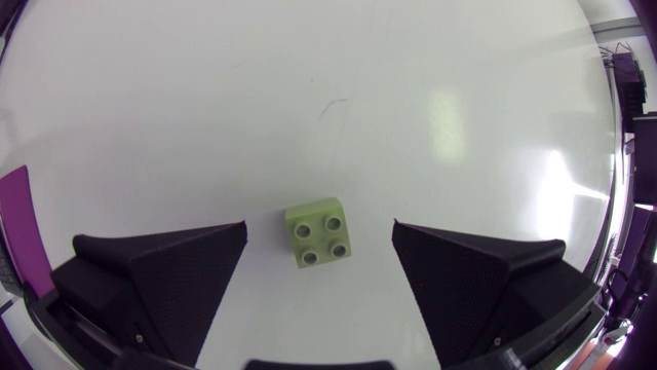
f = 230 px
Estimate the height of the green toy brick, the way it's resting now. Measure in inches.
Approx. 0.9 inches
